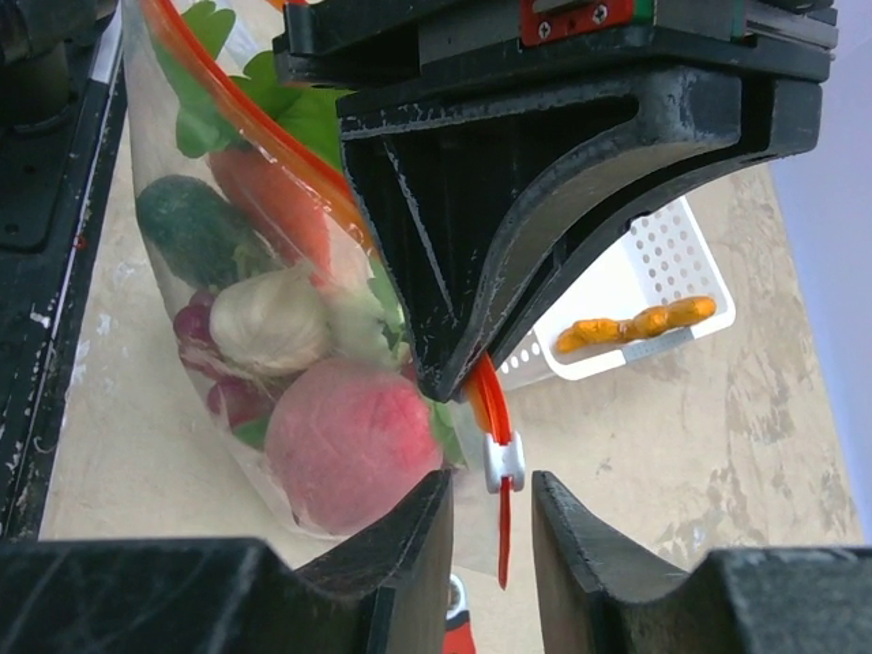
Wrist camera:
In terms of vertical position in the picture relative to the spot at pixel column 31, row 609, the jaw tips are further up.
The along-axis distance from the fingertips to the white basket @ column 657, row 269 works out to 14.4 in.
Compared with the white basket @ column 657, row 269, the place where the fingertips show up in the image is lower.
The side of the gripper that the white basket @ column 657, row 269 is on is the right.
